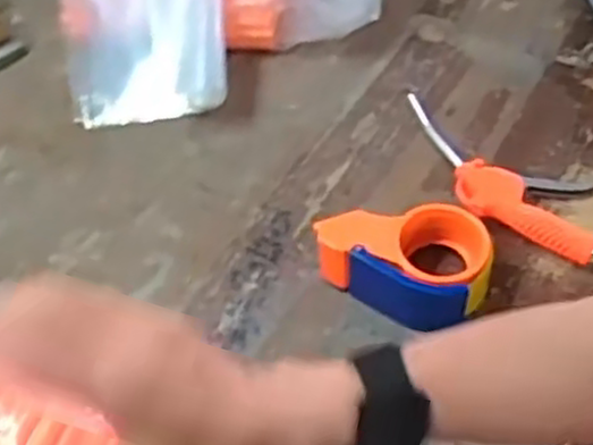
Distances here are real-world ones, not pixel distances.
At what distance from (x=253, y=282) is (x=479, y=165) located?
226 millimetres

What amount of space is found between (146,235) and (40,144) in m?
0.163

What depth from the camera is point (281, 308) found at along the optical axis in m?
0.720

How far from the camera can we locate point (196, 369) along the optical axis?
1.252 ft

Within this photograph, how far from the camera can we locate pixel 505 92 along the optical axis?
0.841 metres

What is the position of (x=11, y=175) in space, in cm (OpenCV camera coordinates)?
(-26.4, -4.2, 84.1)

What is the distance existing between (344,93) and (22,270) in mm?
350

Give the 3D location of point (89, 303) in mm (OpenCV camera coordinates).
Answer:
(-90, 36, 382)

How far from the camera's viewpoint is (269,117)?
0.845 m

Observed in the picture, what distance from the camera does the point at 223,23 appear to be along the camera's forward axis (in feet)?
2.842

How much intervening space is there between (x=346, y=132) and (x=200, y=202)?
155 mm

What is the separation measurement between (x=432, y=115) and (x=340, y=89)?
0.111 metres

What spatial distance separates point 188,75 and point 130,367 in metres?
0.518

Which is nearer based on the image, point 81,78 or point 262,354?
point 262,354

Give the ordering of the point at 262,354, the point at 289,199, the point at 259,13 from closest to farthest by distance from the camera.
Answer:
1. the point at 262,354
2. the point at 289,199
3. the point at 259,13

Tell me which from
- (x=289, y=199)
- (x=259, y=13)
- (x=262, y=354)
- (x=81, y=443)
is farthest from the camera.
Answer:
(x=259, y=13)

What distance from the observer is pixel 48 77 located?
901mm

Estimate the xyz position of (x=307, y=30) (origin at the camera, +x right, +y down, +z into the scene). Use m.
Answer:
(0.014, -0.193, 0.874)

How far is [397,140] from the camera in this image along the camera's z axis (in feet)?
2.679

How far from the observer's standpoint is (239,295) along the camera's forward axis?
737mm

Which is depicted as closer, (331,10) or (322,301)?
(322,301)

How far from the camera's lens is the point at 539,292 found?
0.702 metres

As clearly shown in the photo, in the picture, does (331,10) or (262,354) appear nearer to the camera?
(262,354)
